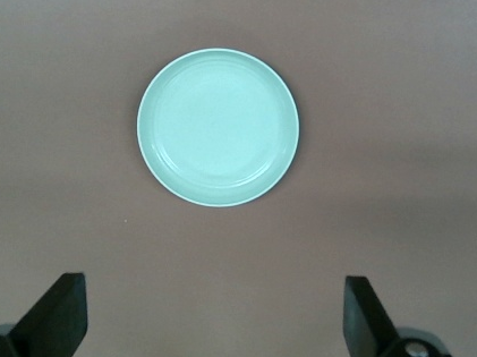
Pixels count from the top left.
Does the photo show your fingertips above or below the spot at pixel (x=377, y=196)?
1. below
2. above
1. below
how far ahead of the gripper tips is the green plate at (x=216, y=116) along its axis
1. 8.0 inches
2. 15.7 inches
2. 15.7 inches
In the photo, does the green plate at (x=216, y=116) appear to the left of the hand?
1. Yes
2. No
1. Yes
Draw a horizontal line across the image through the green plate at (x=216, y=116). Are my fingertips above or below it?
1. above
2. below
2. below
